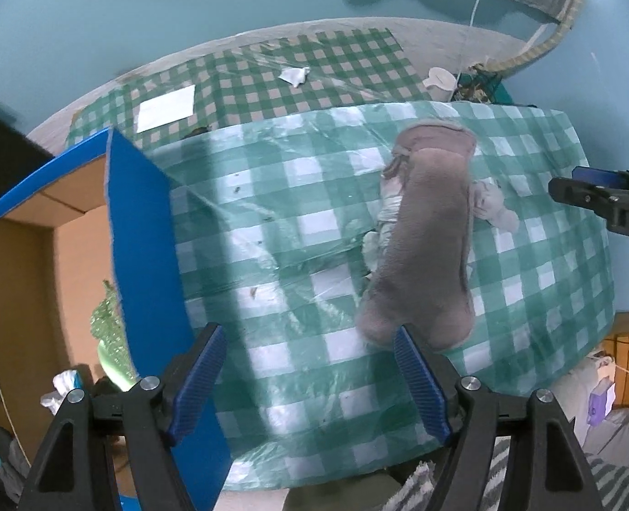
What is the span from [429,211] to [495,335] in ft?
0.585

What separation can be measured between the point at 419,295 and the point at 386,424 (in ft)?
0.470

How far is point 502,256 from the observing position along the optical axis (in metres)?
0.266

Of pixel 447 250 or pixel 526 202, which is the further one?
pixel 526 202

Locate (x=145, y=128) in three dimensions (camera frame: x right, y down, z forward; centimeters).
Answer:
(-48.8, -36.6, 64.1)

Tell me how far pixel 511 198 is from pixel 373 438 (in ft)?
1.032

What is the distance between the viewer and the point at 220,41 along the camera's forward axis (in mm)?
627

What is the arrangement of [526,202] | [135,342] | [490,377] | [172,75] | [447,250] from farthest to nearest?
1. [172,75]
2. [526,202]
3. [490,377]
4. [447,250]
5. [135,342]

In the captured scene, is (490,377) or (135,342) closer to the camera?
(135,342)

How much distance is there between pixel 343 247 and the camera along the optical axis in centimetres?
26.0

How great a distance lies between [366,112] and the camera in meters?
0.281

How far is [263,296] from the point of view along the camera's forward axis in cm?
25.0

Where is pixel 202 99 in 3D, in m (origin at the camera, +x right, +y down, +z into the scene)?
(-0.305, -0.428, 0.639)

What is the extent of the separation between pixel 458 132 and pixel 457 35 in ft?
3.269

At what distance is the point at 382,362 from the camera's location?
0.245 metres

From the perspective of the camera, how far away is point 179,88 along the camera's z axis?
0.647 metres

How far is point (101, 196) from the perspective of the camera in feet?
0.771

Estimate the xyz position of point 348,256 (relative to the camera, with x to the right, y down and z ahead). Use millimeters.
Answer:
(32, 1, 259)

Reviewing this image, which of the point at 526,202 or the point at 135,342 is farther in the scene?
the point at 526,202

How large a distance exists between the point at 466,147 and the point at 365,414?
0.864ft

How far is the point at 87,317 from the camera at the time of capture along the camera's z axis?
0.235 m

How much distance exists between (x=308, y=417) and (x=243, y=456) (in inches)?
3.24

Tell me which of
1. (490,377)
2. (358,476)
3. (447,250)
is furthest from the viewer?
(490,377)
